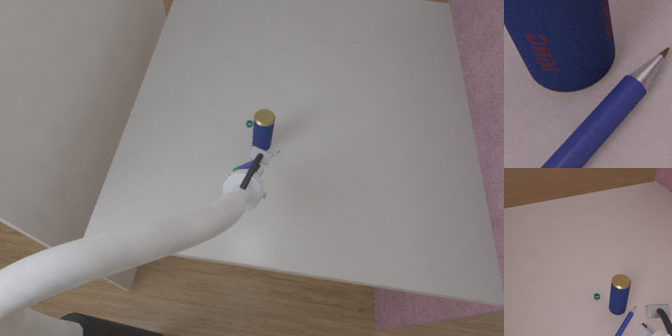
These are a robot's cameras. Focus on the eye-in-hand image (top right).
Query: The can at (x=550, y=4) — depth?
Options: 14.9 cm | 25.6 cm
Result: 14.9 cm
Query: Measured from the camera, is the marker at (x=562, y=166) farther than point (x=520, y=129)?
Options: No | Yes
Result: No
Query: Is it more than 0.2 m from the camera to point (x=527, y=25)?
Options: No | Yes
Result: No
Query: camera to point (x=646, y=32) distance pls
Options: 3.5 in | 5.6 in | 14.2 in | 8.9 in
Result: 8.9 in
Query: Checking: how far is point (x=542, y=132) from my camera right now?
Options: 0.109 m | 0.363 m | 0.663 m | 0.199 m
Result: 0.199 m
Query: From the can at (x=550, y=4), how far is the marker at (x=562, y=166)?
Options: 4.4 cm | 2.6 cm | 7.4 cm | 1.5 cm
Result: 7.4 cm
